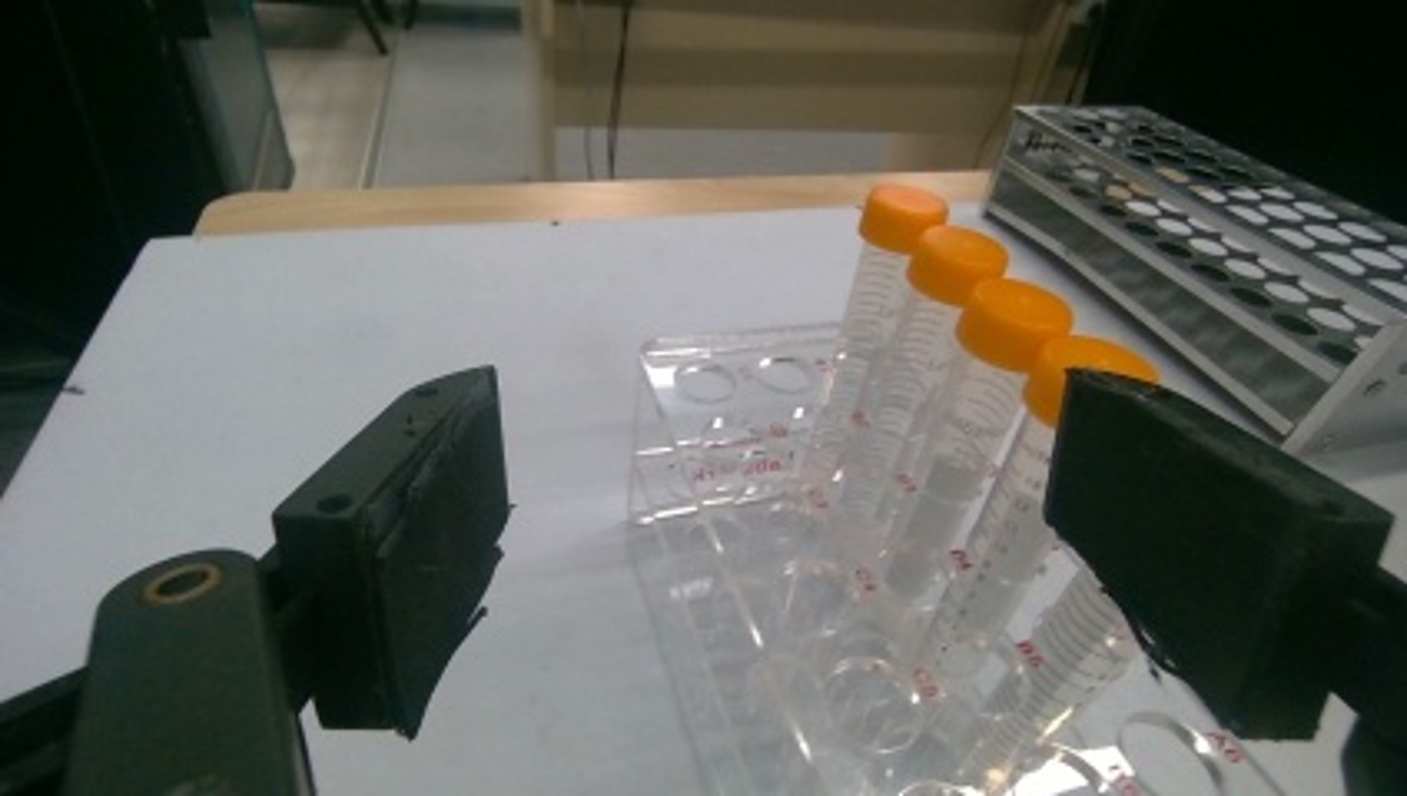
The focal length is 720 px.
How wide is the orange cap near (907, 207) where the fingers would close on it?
That'd be about 0.016 meters.

